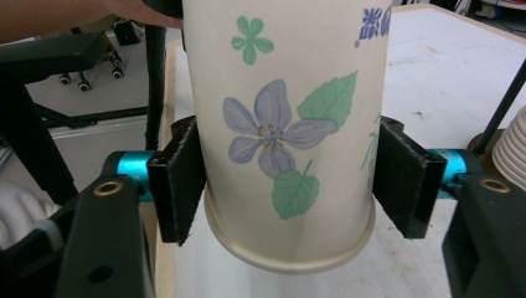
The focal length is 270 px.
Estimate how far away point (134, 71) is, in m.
1.928
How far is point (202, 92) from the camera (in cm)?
7.9
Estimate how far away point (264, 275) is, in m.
0.172
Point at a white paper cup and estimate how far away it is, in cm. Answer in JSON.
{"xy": [287, 56], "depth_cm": 6.5}
